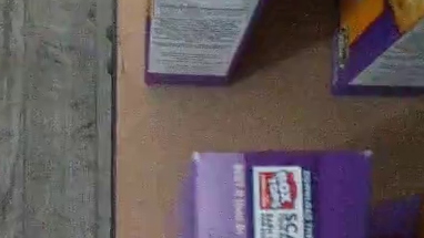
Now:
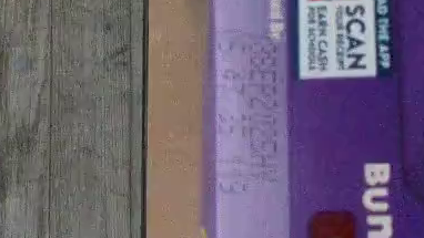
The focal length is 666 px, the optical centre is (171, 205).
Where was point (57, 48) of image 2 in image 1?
[29, 122]
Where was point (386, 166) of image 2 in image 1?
out of view
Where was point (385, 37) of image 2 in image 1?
[310, 236]
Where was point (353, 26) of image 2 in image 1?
[290, 227]
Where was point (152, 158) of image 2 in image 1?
[120, 232]
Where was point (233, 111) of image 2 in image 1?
out of view
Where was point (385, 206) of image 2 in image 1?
out of view
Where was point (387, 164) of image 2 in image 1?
out of view
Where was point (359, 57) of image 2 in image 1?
out of view
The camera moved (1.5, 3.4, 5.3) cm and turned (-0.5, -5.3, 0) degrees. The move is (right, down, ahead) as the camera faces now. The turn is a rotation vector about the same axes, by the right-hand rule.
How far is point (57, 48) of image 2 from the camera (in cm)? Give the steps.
Match in image 1: (29, 122)
Lens distortion: small
Without the rotation = (29, 122) rotated by (0.5, 5.3, 0) degrees = (92, 117)
Parallax in y = 117 − 48 = 69 px
Pixels from centre = 117 − 205 = -88 px
Depth = (focal length × move down − pixels from centre × move ahead) / parallax = (666 × 3.4 − (-88) × 5.3) / 69 = (2264.4 − (-466.4)) / 69 = 2730.8 / 69 = 39.6 cm
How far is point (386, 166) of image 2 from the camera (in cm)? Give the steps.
Match in image 1: out of view, so can't triangulate
Estimated depth ≈ 10.8 cm
